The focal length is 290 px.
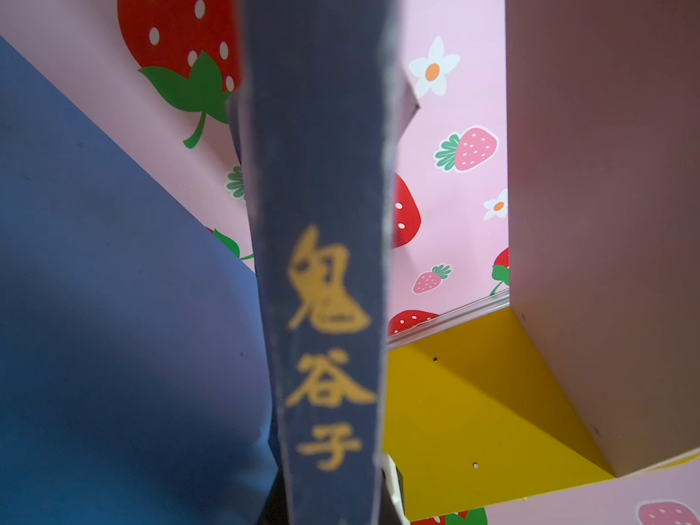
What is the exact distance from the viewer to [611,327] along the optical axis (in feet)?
0.764

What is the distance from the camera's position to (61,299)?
12.5 centimetres

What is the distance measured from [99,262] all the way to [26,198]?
39 millimetres

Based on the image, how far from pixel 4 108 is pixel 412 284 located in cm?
63.9

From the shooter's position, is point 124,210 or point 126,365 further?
point 124,210

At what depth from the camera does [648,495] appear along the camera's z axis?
492 mm

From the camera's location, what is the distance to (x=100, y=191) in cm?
16.7

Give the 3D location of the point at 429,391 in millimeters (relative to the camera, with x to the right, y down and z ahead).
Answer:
(110, 170, 412)

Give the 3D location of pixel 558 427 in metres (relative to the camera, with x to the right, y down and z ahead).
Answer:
(0.234, 0.174, 0.341)

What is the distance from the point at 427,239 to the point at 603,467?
38.5cm

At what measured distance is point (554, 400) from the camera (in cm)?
35.5

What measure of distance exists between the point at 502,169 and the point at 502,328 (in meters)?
0.251

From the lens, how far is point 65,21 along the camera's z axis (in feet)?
0.936

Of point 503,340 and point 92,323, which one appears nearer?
point 92,323

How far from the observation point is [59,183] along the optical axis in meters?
0.146

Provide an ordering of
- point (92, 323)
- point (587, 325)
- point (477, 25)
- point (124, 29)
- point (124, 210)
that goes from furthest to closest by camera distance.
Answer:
point (477, 25) → point (124, 29) → point (587, 325) → point (124, 210) → point (92, 323)

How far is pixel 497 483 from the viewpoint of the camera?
330 mm
